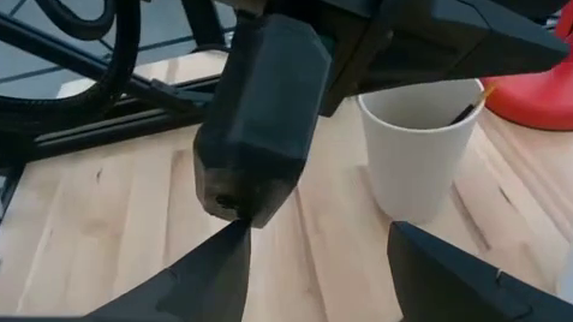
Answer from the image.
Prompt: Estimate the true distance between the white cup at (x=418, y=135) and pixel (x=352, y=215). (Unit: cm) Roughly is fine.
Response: About 13 cm

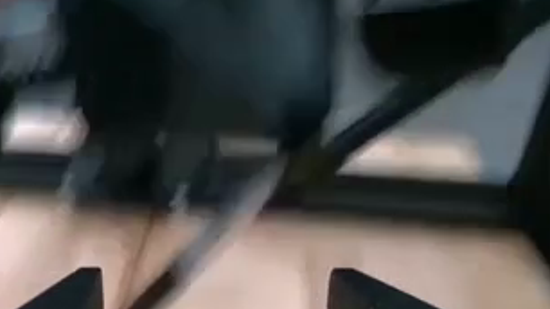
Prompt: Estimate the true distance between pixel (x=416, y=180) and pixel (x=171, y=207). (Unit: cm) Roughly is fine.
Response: About 24 cm

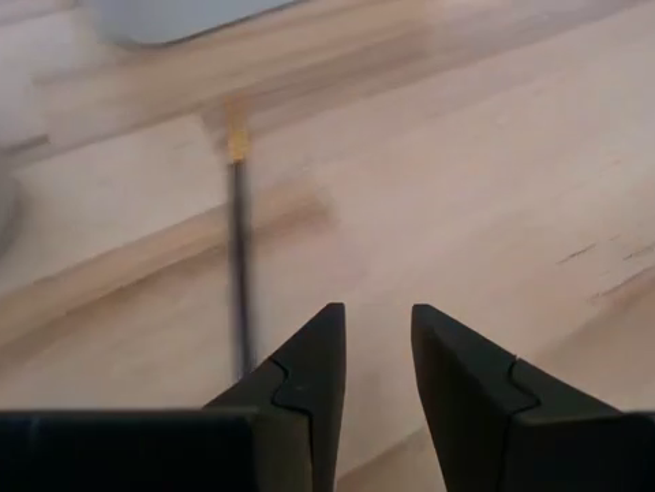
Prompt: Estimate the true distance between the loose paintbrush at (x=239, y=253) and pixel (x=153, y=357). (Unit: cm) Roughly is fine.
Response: About 4 cm

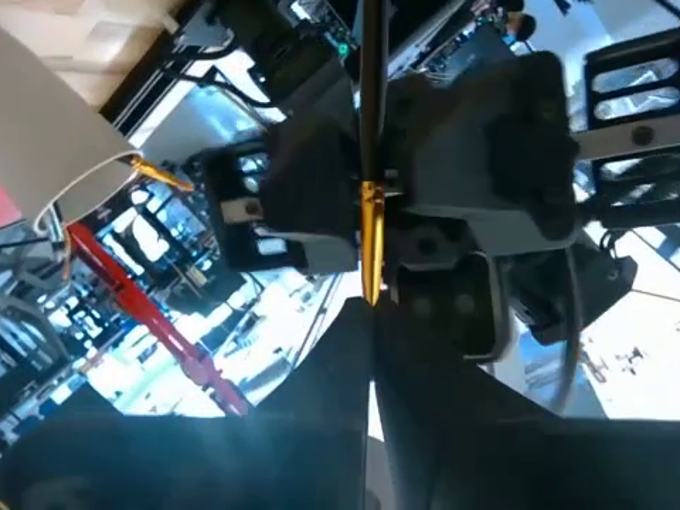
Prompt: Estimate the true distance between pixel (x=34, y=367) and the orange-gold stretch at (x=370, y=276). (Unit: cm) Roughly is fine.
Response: About 313 cm

